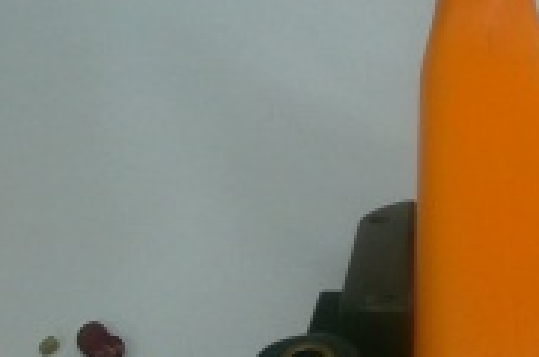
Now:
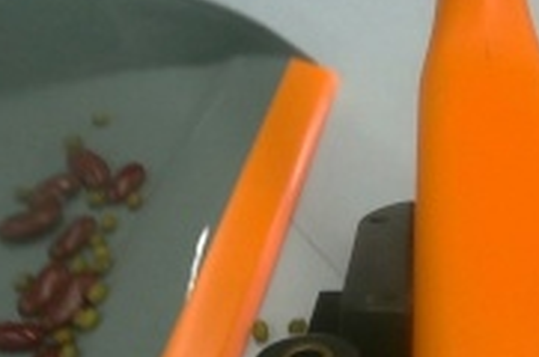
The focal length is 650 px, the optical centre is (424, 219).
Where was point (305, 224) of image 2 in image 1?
out of view
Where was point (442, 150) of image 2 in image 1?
moved
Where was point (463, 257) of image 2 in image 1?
moved
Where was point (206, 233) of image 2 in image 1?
out of view
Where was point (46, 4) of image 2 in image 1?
out of view
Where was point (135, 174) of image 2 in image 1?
out of view
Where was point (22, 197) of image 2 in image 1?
out of view
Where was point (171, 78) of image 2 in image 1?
out of view
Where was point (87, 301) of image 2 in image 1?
out of view
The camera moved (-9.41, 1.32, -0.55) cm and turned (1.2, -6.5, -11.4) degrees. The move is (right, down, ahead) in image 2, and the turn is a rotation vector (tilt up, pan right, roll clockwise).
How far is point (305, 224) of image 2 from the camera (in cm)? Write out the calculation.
Match in image 1: out of view, so can't triangulate
Depth ≈ 18.9 cm
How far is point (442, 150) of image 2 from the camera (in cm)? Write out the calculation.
Match in image 1: it moved, so can't triangulate
Depth ≈ 9.3 cm
